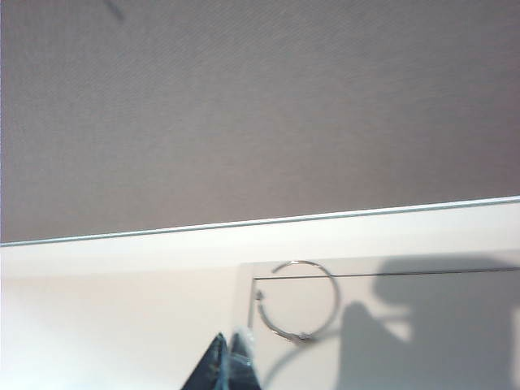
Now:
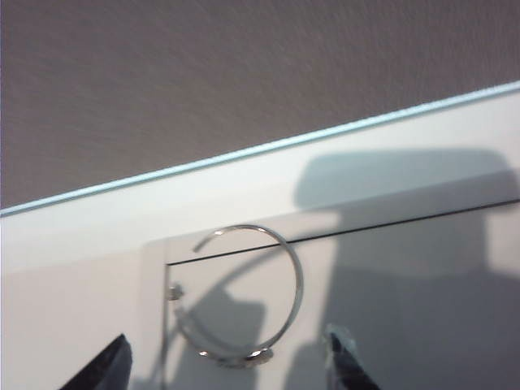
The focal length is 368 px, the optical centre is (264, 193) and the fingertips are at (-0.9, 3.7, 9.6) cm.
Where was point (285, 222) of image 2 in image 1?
[334, 263]
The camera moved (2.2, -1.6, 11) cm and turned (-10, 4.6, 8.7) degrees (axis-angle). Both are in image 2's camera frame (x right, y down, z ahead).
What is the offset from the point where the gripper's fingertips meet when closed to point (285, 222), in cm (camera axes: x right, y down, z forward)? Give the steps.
Same point in image 1: (334, 263)
Lens distortion: small
Corrected for the turn = (334, 263) rotated by (10, -4.6, -8.7) degrees = (308, 189)
Parallax in y = 189 - 222 = -33 px
Pixels from centre = 189 - 193 = -4 px
Depth = (focal length * move down - pixels from centre * move ahead) / parallax = (368 * (-1.6) - (-4) * 11) / (-33) = (-588.8 - (-44)) / (-33) = -544.8 / (-33) = 16.5 cm
Right of the camera = (x - centre x) * depth / focal length = (285 - 264) * 16.5 / 368 = 0.9 cm
Down from the camera = (y - centre y) * depth / focal length = (222 - 193) * 16.5 / 368 = 1.3 cm
From the fingertips = (right, down, depth) - fingertips = (0.9, 1.3, 16.5) - (-0.9, 3.7, 9.6) = (1.8, -2.4, 6.9) cm
Between the fingers? no
